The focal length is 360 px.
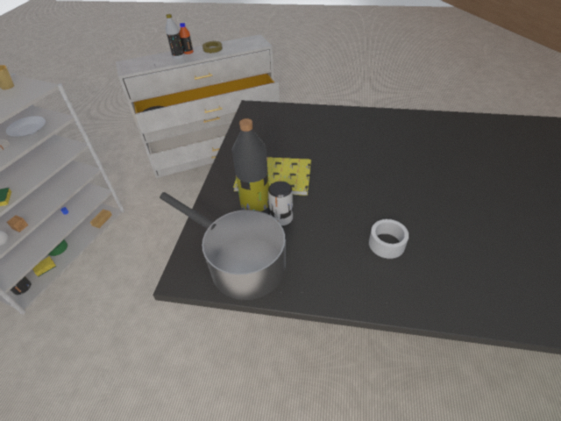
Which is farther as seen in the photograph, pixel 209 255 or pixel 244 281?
pixel 209 255

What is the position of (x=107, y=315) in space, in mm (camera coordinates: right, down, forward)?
(-829, 501, 1746)

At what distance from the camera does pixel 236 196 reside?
1155mm

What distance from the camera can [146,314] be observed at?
1.742 metres

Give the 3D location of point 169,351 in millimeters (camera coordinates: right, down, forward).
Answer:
(-491, 622, 1614)

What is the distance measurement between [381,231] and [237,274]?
440 millimetres

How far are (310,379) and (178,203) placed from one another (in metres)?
0.992

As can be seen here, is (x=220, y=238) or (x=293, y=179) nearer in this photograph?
(x=220, y=238)

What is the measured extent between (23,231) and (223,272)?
4.469ft

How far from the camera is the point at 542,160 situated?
4.008 ft

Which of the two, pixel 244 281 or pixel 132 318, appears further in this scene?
pixel 132 318

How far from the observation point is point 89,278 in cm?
189.6

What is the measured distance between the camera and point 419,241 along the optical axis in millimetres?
1004

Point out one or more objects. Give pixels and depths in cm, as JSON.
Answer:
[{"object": "pot", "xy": [241, 250], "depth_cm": 99.9}, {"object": "can", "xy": [280, 202], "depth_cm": 98.7}, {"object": "bottle", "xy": [251, 169], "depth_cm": 93.2}]

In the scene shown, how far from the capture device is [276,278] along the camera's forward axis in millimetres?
893

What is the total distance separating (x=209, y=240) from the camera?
0.927 meters

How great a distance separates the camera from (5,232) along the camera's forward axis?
5.330ft

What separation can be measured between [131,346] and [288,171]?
3.610 ft
